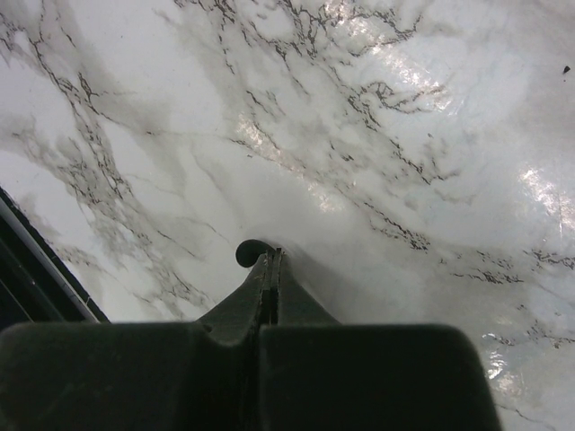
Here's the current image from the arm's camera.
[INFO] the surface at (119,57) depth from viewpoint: 0.179m
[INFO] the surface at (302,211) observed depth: 0.160m
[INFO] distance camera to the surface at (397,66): 0.135m
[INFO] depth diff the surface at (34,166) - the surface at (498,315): 0.078m
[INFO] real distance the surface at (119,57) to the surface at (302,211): 0.124m
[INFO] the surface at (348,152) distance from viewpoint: 0.147m
